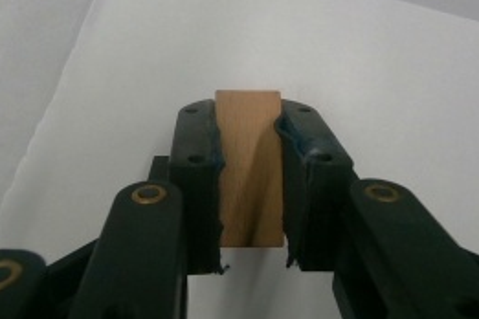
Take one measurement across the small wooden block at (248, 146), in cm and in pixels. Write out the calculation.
True size: about 3.9 cm
Edge pixels: (247, 91), (251, 245)
Apparent size = sqrt((251 - 247)^2 + (245 - 91)^2) = 154 px
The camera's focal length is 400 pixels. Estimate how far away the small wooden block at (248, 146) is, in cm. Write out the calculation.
Distance from the camera = focal length * true size / apparent size = 400 * 3.9 / 154 = 10.1 cm
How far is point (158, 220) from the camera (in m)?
0.070
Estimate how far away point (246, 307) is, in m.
0.109
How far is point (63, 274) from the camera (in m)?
0.071
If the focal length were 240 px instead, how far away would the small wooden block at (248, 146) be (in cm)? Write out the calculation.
Distance from the camera = focal length * true size / apparent size = 240 * 3.9 / 154 = 6.1 cm
